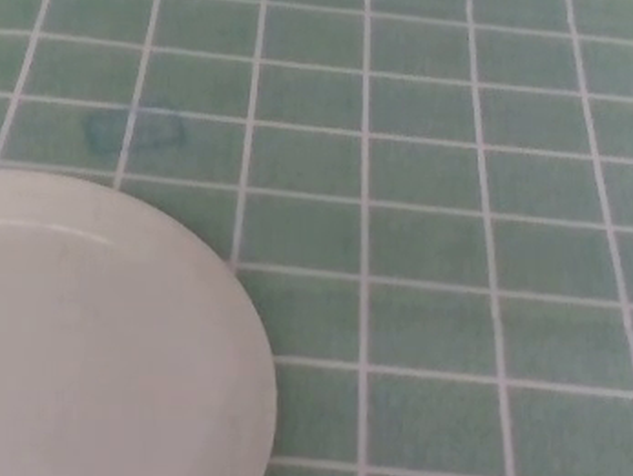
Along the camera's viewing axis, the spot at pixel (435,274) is 42.5 cm out.
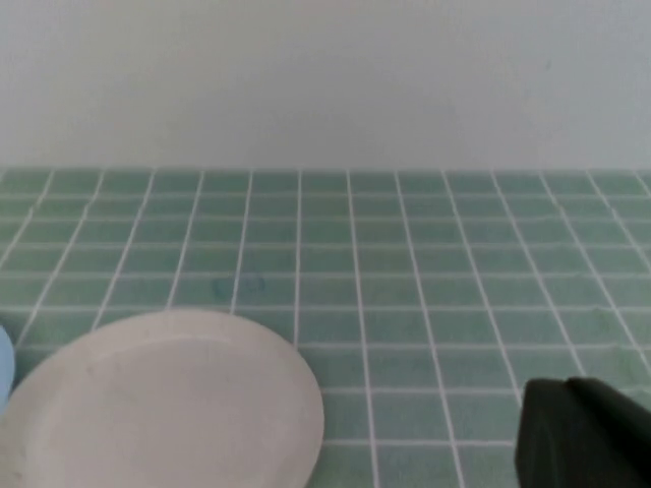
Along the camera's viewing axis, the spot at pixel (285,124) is 61.4 cm out.
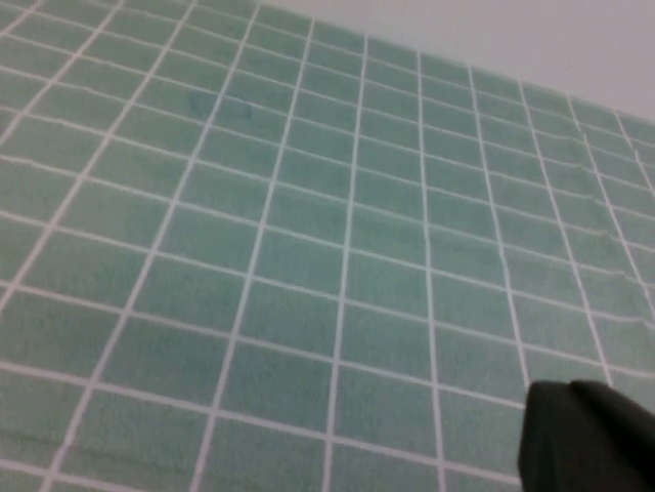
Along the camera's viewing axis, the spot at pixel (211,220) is 33.9 cm out.
